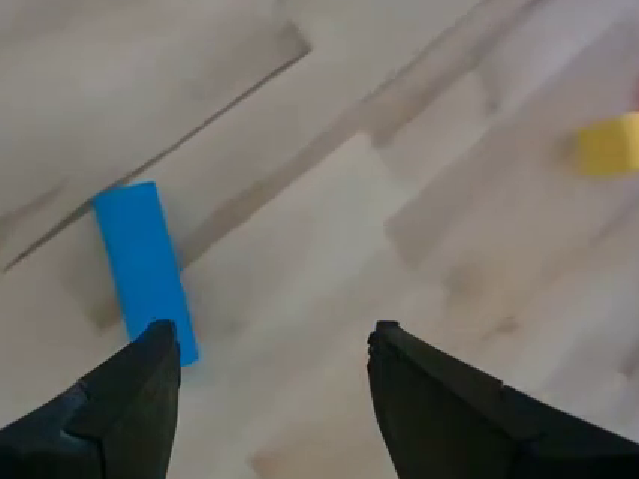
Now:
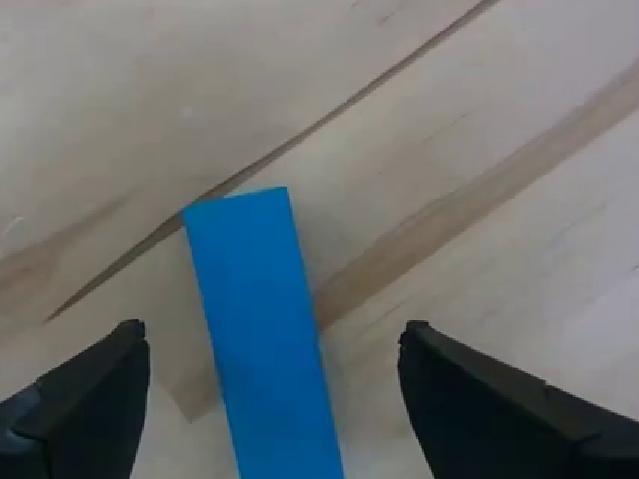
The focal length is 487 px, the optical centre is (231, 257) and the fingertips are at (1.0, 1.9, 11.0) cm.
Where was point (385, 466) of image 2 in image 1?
[223, 353]
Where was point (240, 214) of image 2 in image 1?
[130, 198]
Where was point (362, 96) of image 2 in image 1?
[204, 126]
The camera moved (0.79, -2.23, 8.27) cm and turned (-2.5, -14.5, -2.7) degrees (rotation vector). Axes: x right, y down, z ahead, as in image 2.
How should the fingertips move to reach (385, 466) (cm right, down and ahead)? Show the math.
Same point in image 1: (223, 353)
Lens distortion: small
Without the rotation = (223, 353) rotated by (2.5, 14.5, 2.7) degrees = (344, 336)
Disparity in y = 336 - 466 = -130 px
Pixels from centre = 336 - 257 = 79 px
Depth = (focal length * move down - pixels from centre * move ahead) / disparity = (487 * (-2.23) - 79 * 8.27) / (-130) = (-1086.01 - 653.33) / (-130) = -1739.34 / (-130) = 13.4 cm
Right of the camera = (x - centre x) * depth / focal length = (385 - 231) * 13.4 / 487 = 4.2 cm
Down from the camera = (y - centre y) * depth / focal length = (466 - 257) * 13.4 / 487 = 5.8 cm
From the fingertips = (right, down, depth) - fingertips = (4.2, 5.8, 13.4) - (1.0, 1.9, 11.0) = (3.2, 3.9, 2.4) cm
Between the fingers? no
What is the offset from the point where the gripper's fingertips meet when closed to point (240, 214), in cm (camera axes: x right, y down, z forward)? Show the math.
Same point in image 1: (130, 198)
Lens distortion: small
Without the rotation = (130, 198) rotated by (2.5, 14.5, 2.7) degrees = (258, 176)
Disparity in y = 176 - 214 = -38 px
Pixels from centre = 176 - 257 = -81 px
Depth = (focal length * move down - pixels from centre * move ahead) / disparity = (487 * (-2.23) - (-81) * 8.27) / (-38) = (-1086.01 - (-669.87)) / (-38) = -416.14 / (-38) = 11.0 cm
Right of the camera = (x - centre x) * depth / focal length = (240 - 231) * 11.0 / 487 = 0.2 cm
Down from the camera = (y - centre y) * depth / focal length = (214 - 257) * 11.0 / 487 = -1.0 cm
From the fingertips = (right, down, depth) - fingertips = (0.2, -1.0, 11.0) - (1.0, 1.9, 11.0) = (-0.8, -2.9, 0.0) cm
Between the fingers? no
